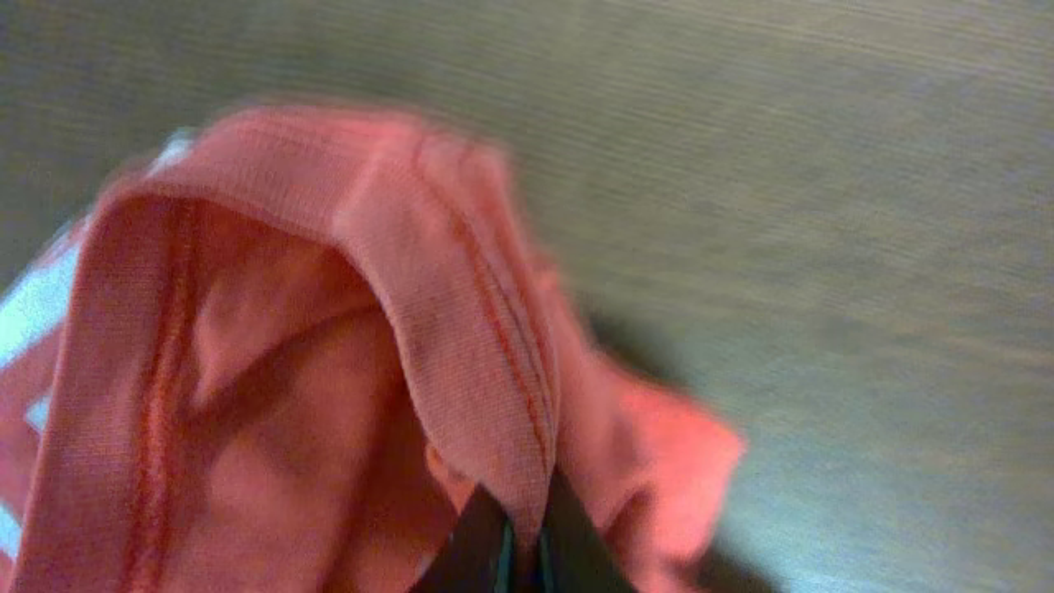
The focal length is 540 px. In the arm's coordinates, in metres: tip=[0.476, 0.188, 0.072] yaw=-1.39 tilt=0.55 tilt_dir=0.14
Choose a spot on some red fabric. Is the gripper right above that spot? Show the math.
Red fabric: pixel (331, 364)
Going straight down, the gripper lands at: (516, 431)
Error right in the image ≈ -0.044 m
Error up in the image ≈ 0.021 m
Image right, in the arm's axes = (cos(yaw), sin(yaw)) = (cos(-1.39), sin(-1.39)) = (0.180, -0.984)
Image up, in the arm's axes = (-sin(yaw), cos(yaw)) = (0.984, 0.180)
Move = error right × image right + error up × image up = -0.044 × (0.180, -0.984) + 0.021 × (0.984, 0.180) = (0.013, 0.047) m
New position = tip + move = (0.476, 0.188) + (0.013, 0.047) = (0.489, 0.235) m
Length of the move = √(0.013² + 0.047²) = 0.049 m
Lined up (within 0.02 m)? 0.049 ≥ 0.02, so no
